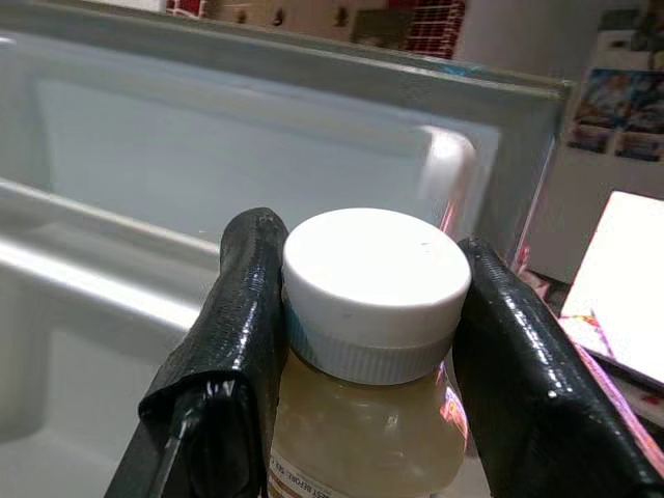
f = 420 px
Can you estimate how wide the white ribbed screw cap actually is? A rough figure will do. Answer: about 3 cm
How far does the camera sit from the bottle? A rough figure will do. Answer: about 8 cm
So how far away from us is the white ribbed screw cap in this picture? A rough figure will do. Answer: about 7 cm
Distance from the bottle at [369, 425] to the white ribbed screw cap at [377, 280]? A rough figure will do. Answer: about 3 cm
